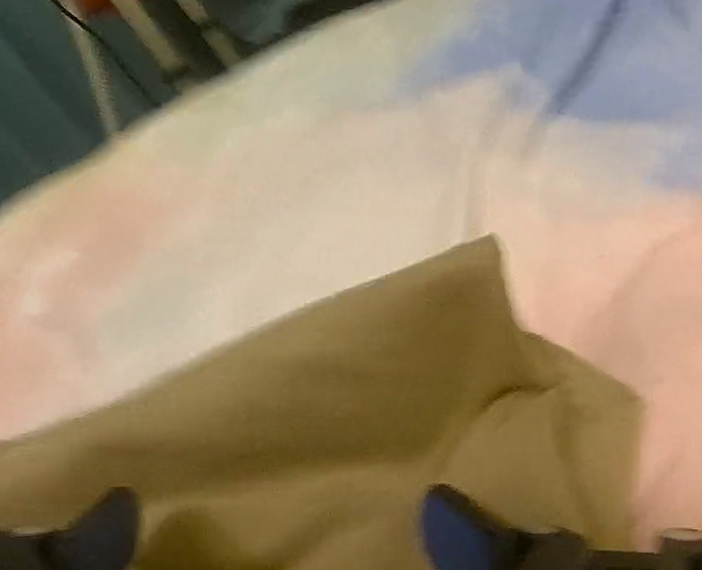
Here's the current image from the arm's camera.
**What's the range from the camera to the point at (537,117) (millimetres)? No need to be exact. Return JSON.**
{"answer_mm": 288}

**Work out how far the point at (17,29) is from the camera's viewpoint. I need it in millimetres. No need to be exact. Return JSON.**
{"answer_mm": 1353}

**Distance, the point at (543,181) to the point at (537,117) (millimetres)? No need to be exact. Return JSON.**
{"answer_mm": 41}

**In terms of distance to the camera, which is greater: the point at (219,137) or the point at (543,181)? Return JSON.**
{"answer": "point at (219,137)"}

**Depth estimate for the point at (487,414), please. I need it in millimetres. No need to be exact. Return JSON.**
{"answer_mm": 168}

